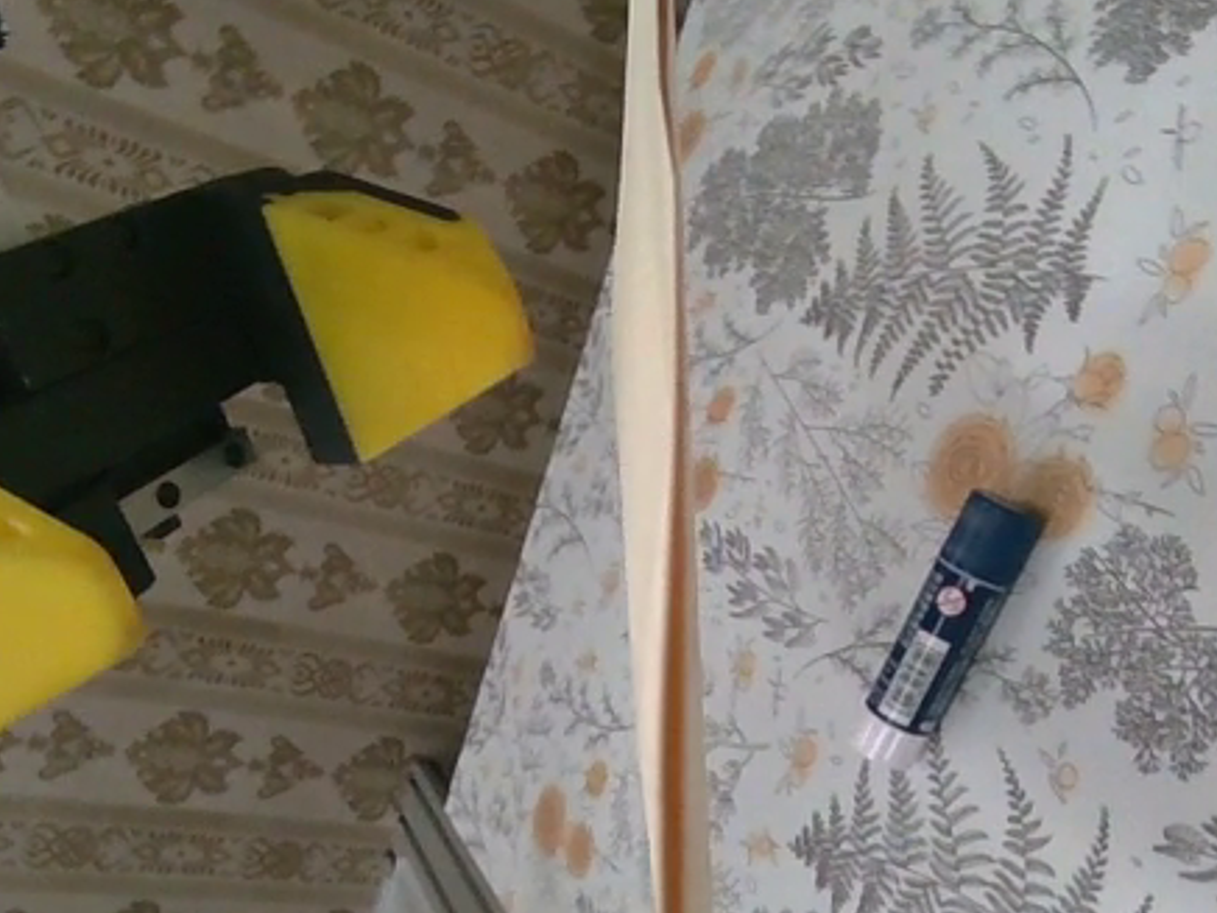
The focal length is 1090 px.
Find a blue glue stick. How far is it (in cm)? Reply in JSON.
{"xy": [986, 551], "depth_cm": 35.0}
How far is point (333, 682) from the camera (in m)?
0.755
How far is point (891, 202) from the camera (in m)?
0.457
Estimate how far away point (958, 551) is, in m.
0.354
